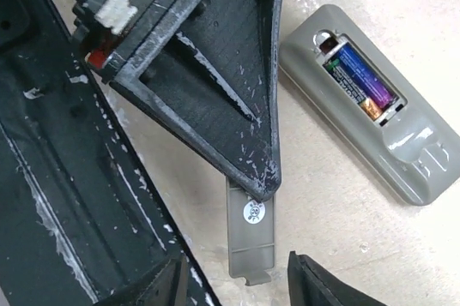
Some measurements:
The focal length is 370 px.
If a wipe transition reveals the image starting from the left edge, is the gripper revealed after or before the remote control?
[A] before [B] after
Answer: A
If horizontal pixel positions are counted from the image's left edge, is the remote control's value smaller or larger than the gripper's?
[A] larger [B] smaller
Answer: A
